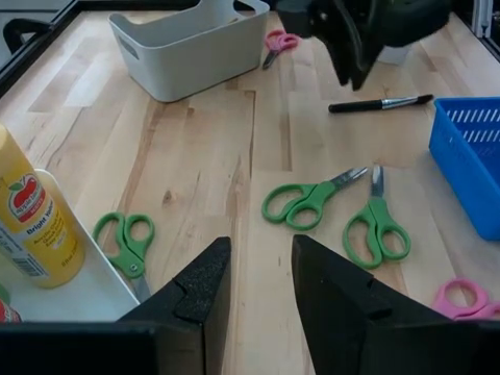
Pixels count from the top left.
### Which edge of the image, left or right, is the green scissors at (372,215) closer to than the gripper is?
Right

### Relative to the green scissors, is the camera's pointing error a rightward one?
No

